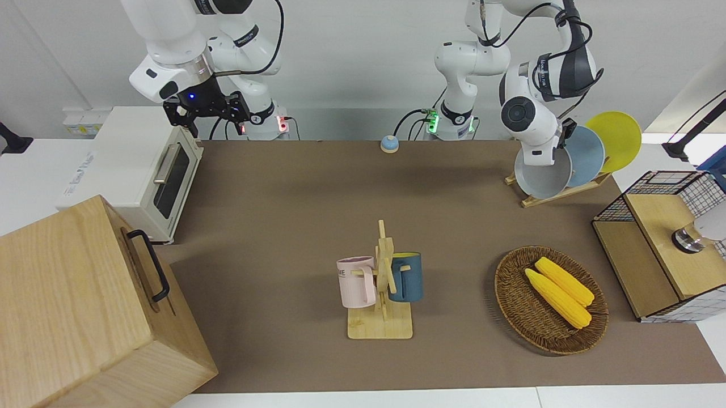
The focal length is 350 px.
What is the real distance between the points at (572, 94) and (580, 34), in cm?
11.7
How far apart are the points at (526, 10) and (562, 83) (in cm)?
21.6
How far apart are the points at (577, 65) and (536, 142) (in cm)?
18.0
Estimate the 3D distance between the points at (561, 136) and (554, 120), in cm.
9.1
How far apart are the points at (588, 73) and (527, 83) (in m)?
0.110
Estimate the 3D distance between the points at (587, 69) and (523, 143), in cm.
20.9
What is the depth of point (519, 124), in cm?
72.7
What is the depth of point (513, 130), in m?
0.743
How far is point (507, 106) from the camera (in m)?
0.737
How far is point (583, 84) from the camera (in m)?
0.698
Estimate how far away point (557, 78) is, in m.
0.709
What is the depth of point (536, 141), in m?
0.802
